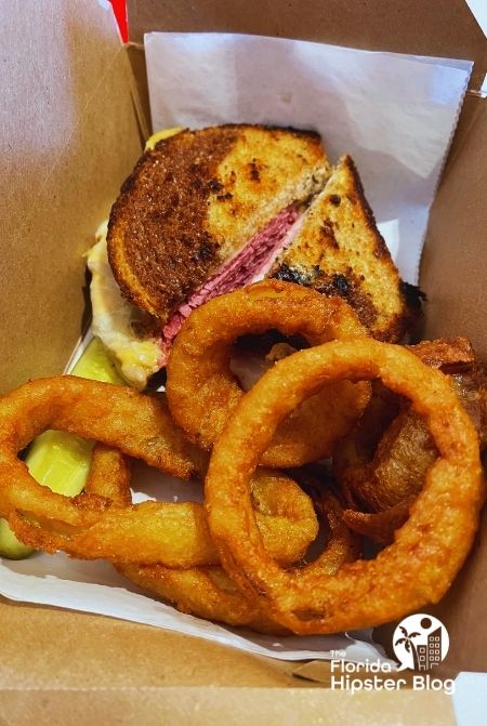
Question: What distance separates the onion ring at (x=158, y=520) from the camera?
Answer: about 29.8 cm

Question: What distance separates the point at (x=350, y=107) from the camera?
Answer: about 37.2 cm

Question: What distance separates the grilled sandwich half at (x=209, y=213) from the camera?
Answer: about 35.5 cm

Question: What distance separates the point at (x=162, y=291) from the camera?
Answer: about 34.9 cm

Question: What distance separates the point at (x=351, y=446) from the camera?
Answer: about 32.5 cm

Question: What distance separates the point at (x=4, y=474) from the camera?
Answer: about 30.2 cm

